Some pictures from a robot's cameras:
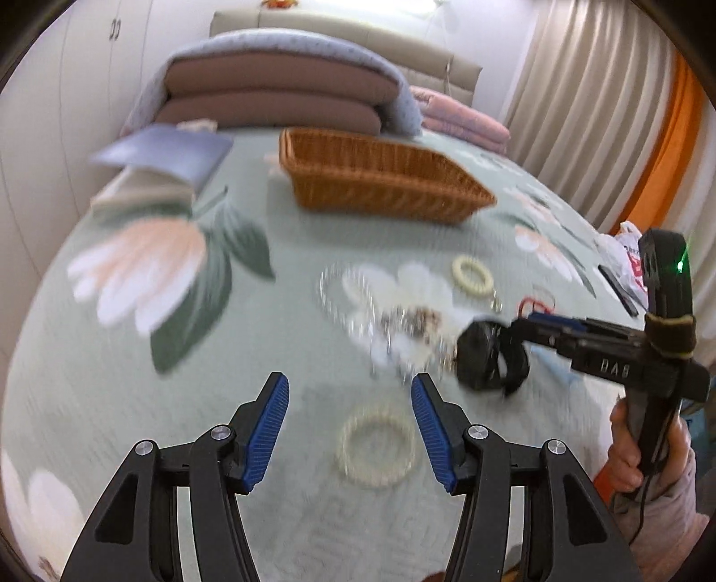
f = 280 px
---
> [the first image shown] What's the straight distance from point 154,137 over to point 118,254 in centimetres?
about 26.9 cm
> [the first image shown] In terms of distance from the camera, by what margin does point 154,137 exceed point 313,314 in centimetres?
about 10.0 cm
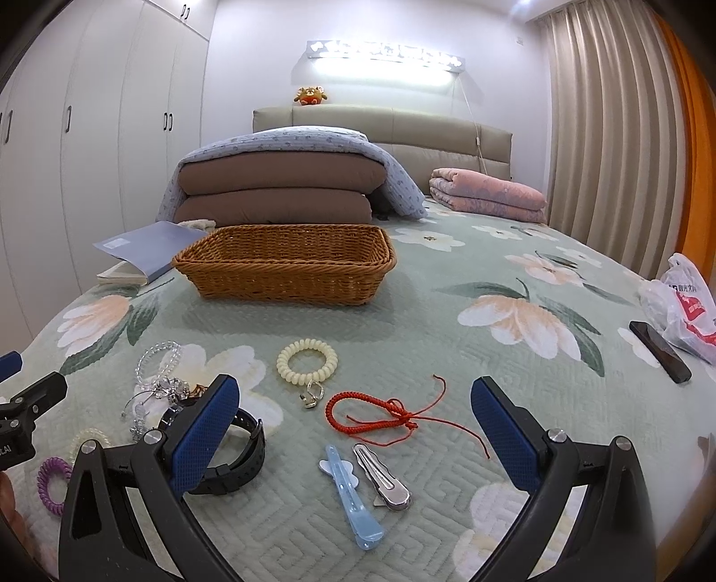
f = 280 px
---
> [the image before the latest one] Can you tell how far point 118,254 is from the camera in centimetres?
about 19.8 cm
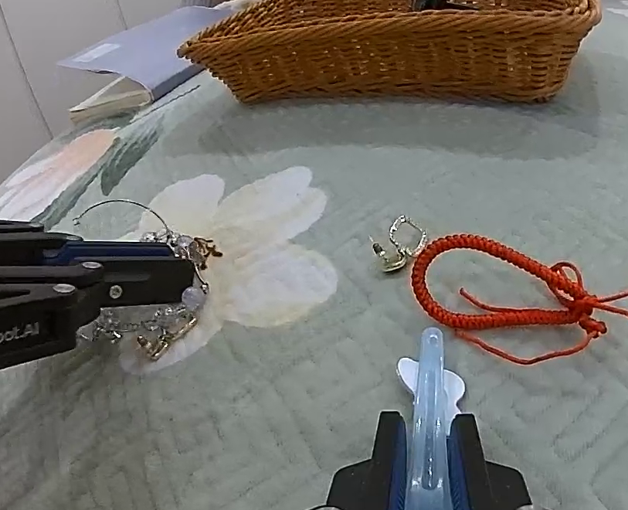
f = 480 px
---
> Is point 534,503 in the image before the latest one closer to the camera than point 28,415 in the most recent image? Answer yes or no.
yes
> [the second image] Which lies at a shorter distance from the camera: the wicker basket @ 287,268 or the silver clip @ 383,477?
the silver clip
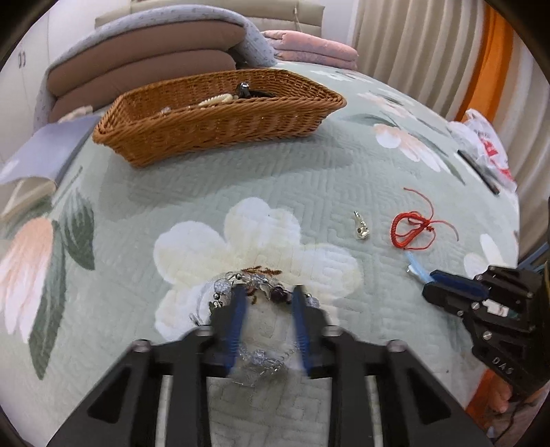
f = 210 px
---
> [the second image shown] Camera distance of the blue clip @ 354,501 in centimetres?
about 12.1 cm
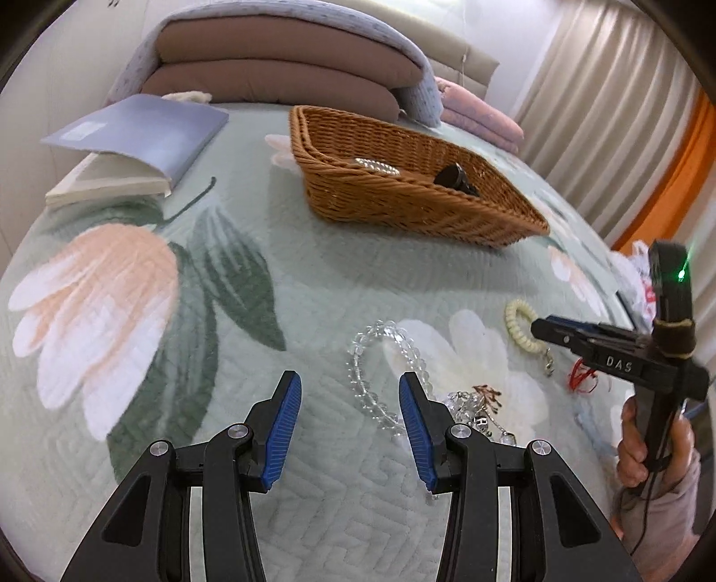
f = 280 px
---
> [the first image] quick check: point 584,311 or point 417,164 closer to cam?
point 584,311
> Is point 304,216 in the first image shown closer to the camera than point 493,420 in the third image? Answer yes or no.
no
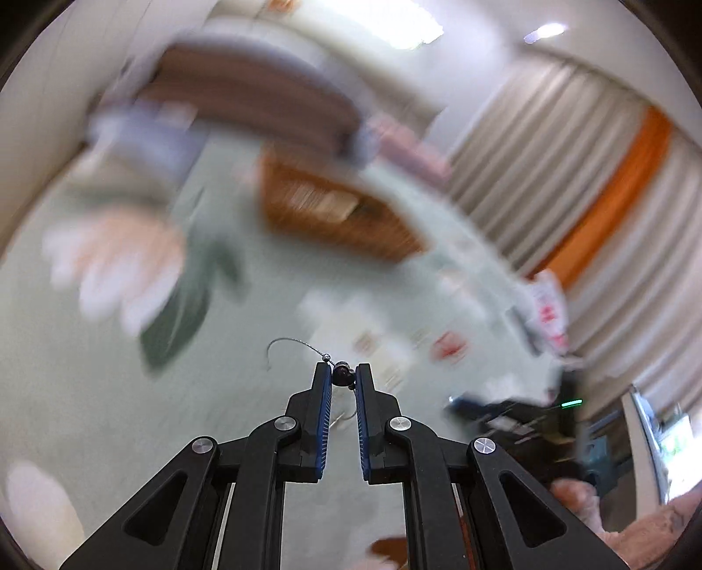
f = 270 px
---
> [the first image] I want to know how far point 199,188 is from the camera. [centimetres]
about 28.8 cm
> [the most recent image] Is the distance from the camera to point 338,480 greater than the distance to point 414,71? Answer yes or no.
no
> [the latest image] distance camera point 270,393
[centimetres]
about 19.0 cm
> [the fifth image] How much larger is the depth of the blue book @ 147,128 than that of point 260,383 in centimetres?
about 6.5 cm
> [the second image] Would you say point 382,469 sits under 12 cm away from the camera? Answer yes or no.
no
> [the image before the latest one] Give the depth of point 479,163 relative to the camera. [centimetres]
about 33.5 cm
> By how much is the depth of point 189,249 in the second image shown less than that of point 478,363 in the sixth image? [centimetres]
6.3 cm
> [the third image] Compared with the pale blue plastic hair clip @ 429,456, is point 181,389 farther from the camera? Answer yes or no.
yes
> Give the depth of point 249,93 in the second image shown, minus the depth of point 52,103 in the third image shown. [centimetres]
37.7 cm
